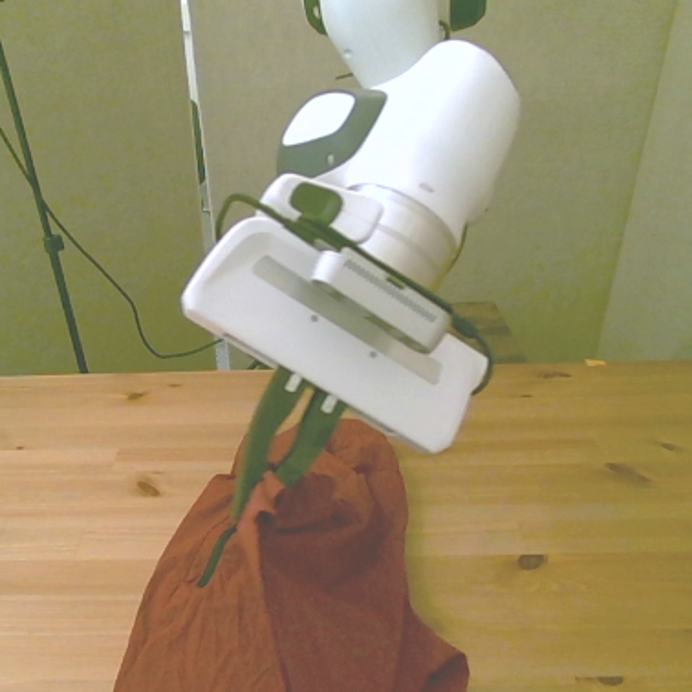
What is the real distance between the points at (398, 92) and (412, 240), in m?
0.112
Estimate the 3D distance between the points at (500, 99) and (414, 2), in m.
0.205
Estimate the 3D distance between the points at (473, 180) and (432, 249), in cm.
5.7
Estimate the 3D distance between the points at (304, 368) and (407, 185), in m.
0.133
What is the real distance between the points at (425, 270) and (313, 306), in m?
0.076
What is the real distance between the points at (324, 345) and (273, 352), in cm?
3.4
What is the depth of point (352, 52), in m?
0.663
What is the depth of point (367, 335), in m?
0.475
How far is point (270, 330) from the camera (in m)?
0.456
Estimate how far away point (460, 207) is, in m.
0.482
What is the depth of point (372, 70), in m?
0.663
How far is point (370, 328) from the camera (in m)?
0.476
